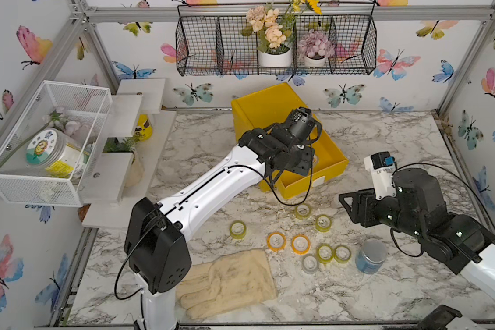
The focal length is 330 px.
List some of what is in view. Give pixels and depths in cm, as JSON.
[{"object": "small green plant", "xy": [112, 144], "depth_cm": 98.8}, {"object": "yellow toy figure", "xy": [145, 130], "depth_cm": 110.1}, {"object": "purple flowers small pot", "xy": [314, 47], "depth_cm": 88.9}, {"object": "green lid jar", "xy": [50, 147], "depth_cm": 63.8}, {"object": "peach flowers white pot", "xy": [272, 29], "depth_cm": 82.2}, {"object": "white stepped shelf", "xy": [132, 140], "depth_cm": 97.9}]
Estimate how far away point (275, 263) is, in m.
0.88
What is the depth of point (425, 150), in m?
1.13
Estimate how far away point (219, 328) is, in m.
0.78
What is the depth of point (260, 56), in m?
0.94
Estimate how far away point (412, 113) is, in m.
1.24
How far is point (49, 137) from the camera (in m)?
0.66
